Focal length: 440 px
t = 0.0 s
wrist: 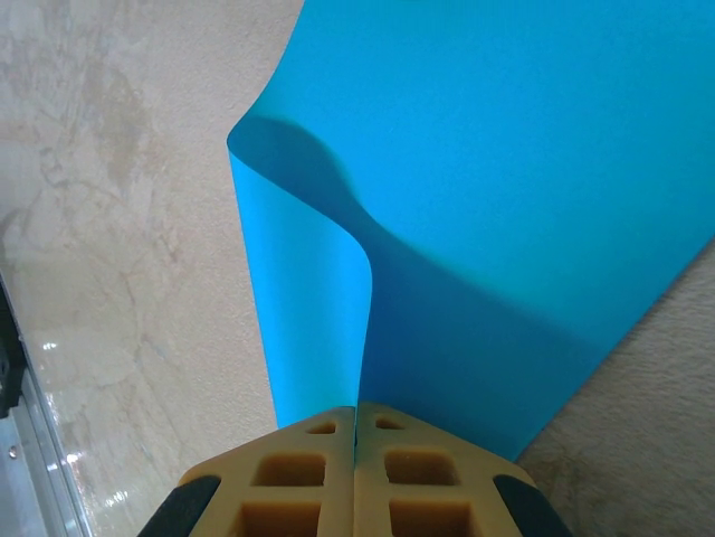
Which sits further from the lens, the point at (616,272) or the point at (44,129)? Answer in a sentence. Comparing the point at (44,129) with the point at (616,272), the object at greater depth is the point at (44,129).
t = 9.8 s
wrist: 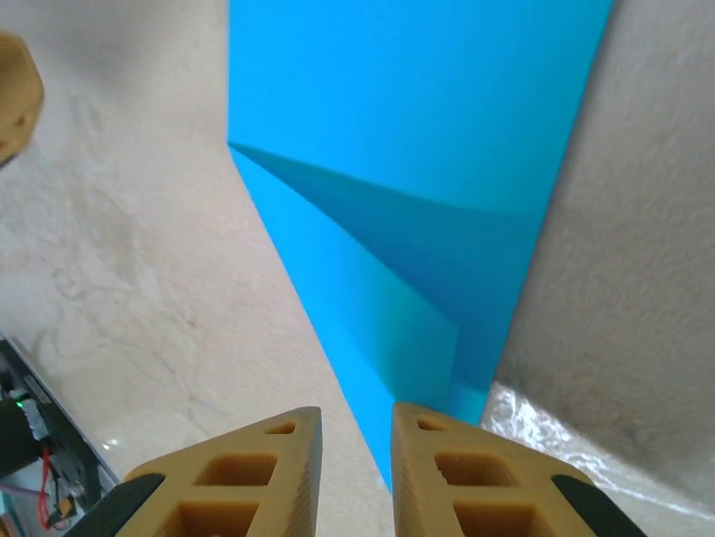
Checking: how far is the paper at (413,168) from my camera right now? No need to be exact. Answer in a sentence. In camera coordinates, the paper at (413,168) has a depth of 100 mm.
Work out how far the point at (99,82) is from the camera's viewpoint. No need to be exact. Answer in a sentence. Along the camera's viewing axis, the point at (99,82) is 183 mm out.
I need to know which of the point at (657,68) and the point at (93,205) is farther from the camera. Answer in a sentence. Between the point at (657,68) and the point at (93,205), the object deeper in the scene is the point at (93,205).
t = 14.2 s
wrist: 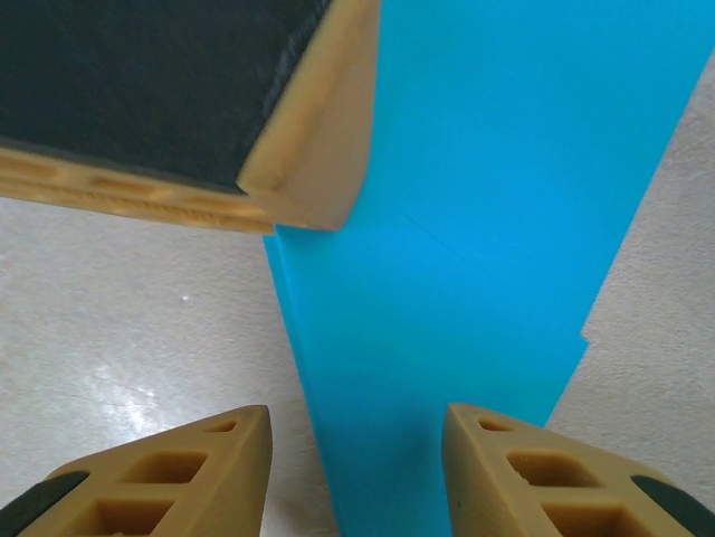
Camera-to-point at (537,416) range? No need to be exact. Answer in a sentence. The point at (537,416) lies at roughly 106 mm from the camera.
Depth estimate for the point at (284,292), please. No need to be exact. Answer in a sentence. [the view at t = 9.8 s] The camera sees the point at (284,292) at a depth of 143 mm.
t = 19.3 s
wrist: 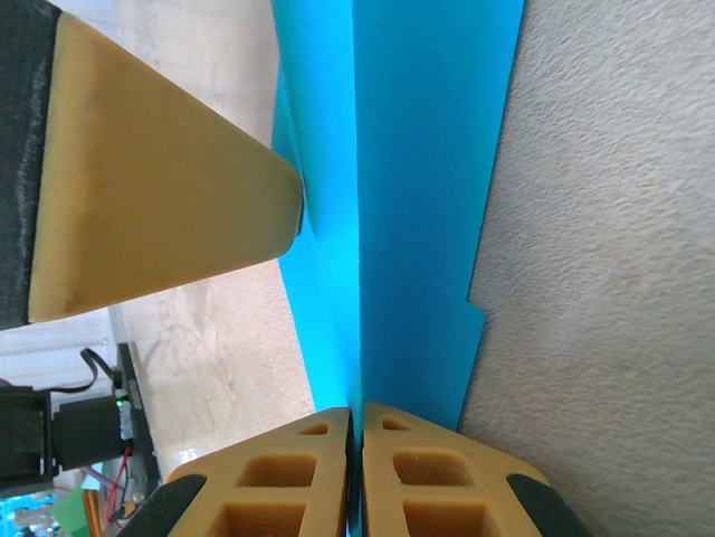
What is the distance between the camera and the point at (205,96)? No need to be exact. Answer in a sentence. In camera coordinates, the point at (205,96) has a depth of 216 mm.
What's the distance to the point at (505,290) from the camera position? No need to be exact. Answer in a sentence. From the look of it, the point at (505,290) is 75 mm from the camera.
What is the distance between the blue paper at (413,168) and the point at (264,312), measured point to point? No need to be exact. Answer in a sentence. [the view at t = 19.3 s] The distance of the blue paper at (413,168) from the point at (264,312) is about 101 mm.
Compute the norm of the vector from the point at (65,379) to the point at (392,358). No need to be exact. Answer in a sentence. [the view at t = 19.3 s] The distance from the point at (65,379) to the point at (392,358) is 806 mm.
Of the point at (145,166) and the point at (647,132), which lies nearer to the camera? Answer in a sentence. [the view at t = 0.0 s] Comparing how far the point at (145,166) and the point at (647,132) are from the camera, the nearer is the point at (647,132).
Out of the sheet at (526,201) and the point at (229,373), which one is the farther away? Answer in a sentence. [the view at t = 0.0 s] Of the sheet at (526,201) and the point at (229,373), the more remote from the camera is the point at (229,373).
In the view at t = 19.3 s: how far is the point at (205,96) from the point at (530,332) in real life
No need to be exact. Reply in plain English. Straight-line distance, the point at (530,332) to the point at (205,96): 201 mm.
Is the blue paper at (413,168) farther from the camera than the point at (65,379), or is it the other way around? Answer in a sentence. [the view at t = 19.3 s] Comparing how far the blue paper at (413,168) and the point at (65,379) are from the camera, the farther is the point at (65,379).
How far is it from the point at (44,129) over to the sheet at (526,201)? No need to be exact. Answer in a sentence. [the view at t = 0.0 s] The direct distance between the point at (44,129) and the sheet at (526,201) works out to 284 mm.
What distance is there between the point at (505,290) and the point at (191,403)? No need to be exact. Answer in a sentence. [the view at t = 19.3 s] As the crow flies, the point at (505,290) to the point at (191,403) is 238 mm.
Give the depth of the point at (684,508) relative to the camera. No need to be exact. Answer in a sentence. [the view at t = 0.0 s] The camera depth at the point at (684,508) is 63 mm.
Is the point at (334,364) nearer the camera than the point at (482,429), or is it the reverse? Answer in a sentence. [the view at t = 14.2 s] Between the point at (334,364) and the point at (482,429), the one closer to the camera is the point at (482,429).
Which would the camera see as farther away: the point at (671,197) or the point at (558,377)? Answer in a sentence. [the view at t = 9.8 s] Ranking the point at (671,197) and the point at (558,377) by depth, the farther comes out as the point at (558,377).
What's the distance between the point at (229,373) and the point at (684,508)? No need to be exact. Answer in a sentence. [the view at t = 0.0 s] Between the point at (229,373) and the point at (684,508), the distance is 115 mm.
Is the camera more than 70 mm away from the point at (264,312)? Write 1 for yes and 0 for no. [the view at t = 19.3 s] 1
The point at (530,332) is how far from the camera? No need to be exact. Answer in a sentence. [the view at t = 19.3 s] The z-distance from the camera to the point at (530,332) is 71 mm.
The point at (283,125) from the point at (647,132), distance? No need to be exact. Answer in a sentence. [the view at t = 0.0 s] In the real scene, the point at (283,125) and the point at (647,132) are separated by 73 mm, point to point.
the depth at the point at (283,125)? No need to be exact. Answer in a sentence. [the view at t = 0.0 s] The depth of the point at (283,125) is 102 mm.
